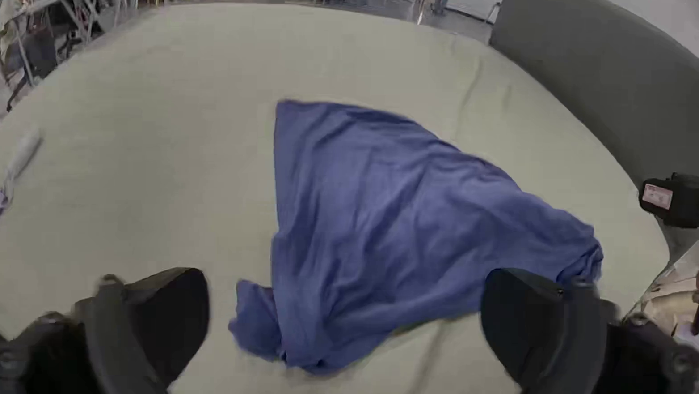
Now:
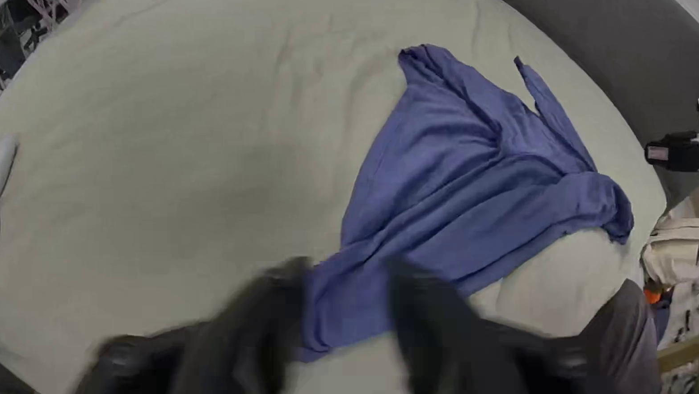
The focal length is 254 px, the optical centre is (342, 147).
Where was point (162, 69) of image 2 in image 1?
[176, 101]
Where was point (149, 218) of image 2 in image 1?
[142, 219]
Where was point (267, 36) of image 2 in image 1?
[270, 85]
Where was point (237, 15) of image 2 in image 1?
[249, 63]
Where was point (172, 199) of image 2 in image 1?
[163, 207]
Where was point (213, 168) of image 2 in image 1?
[202, 189]
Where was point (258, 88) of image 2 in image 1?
[252, 130]
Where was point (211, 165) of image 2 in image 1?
[201, 186]
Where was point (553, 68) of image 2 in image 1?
[549, 125]
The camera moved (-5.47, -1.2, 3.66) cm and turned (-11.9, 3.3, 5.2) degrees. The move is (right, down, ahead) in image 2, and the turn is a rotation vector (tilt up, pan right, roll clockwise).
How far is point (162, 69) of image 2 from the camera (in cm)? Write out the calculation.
Same point in image 1: (176, 101)
Lens distortion: too large to triangulate
Depth ~ 32.7 cm
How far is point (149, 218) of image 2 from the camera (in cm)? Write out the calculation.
Same point in image 1: (142, 219)
Lens distortion: too large to triangulate
Depth ~ 19.9 cm
